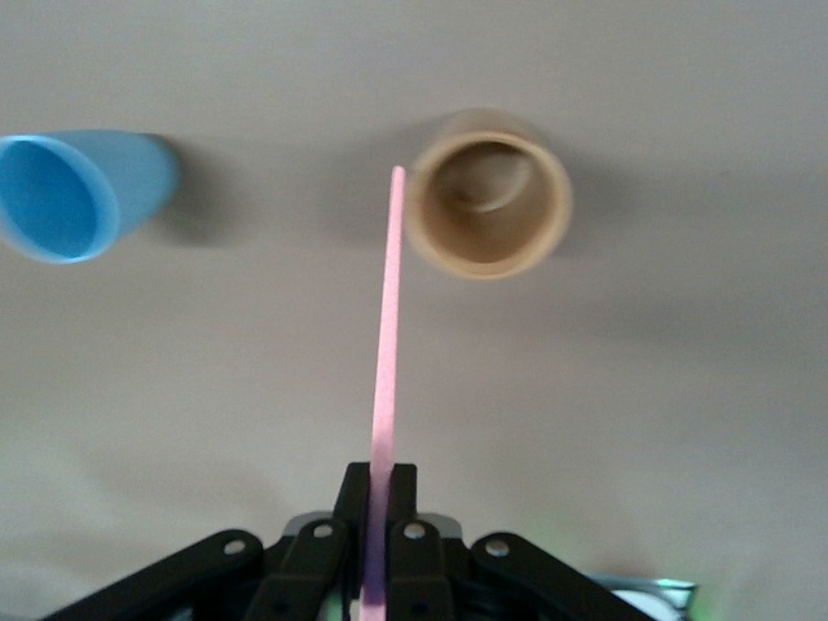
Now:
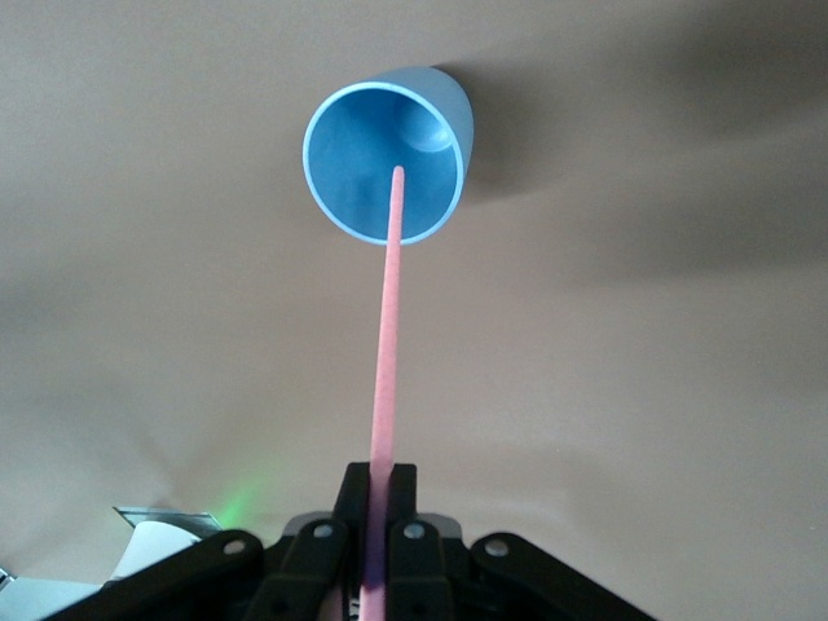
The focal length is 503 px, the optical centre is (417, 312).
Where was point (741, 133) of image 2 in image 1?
[359, 245]
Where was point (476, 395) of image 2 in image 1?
[166, 406]
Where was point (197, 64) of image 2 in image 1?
out of view
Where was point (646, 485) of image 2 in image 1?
[302, 506]
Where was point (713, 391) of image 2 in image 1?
[348, 431]
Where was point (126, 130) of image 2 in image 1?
out of view
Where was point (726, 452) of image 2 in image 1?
hidden
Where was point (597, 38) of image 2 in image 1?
[268, 153]
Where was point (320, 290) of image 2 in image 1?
[30, 284]
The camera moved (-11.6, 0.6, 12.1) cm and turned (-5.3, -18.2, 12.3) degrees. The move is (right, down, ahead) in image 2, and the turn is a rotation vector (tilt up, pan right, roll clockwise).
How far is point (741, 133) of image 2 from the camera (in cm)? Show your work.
In image 1: (359, 245)
Lens distortion: small
Without the rotation = (359, 245) rotated by (5.3, 18.2, -12.3) degrees = (501, 193)
Parallax in x = 501 − 741 = -240 px
Pixels from centre = 501 − 417 = 84 px
Depth = (focal length × move right − pixels from centre × move ahead) / parallax = (503 × (-11.6) − 84 × 12.1) / (-240) = (-5834.8 − 1016.4) / (-240) = -6851.2 / (-240) = 28.5 cm
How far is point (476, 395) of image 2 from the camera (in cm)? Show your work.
In image 1: (166, 406)
Lens distortion: small
Without the rotation = (166, 406) rotated by (5.3, 18.2, -12.3) degrees = (362, 382)
Parallax in x = 362 − 476 = -114 px
Pixels from centre = 362 − 417 = -55 px
Depth = (focal length × move right − pixels from centre × move ahead) / parallax = (503 × (-11.6) − (-55) × 12.1) / (-114) = (-5834.8 − (-665.5)) / (-114) = -5169.3 / (-114) = 45.3 cm
